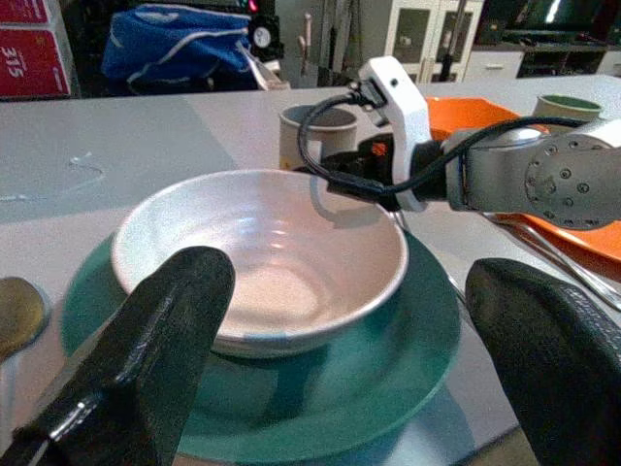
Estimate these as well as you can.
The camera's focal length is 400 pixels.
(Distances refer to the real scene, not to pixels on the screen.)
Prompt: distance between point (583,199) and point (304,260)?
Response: 17 cm

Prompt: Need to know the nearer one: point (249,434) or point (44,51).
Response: Point (249,434)

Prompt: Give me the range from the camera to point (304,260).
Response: 28 cm

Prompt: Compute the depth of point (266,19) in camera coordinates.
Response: 97 cm

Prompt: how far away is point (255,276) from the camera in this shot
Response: 28 cm

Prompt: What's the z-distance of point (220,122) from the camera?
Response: 59 cm

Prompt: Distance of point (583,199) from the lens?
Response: 22 cm

